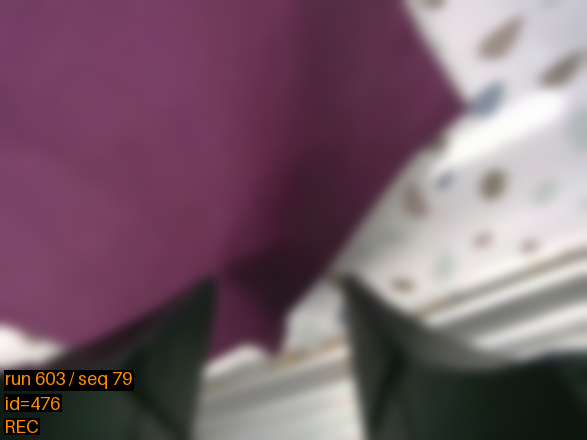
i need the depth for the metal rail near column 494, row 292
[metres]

0.203

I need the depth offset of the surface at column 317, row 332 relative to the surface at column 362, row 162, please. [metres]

0.047

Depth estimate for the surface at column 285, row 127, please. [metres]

0.185

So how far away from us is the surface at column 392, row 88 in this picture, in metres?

0.175

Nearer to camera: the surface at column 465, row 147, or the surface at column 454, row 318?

surface at column 465, row 147

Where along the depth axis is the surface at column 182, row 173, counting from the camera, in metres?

0.196

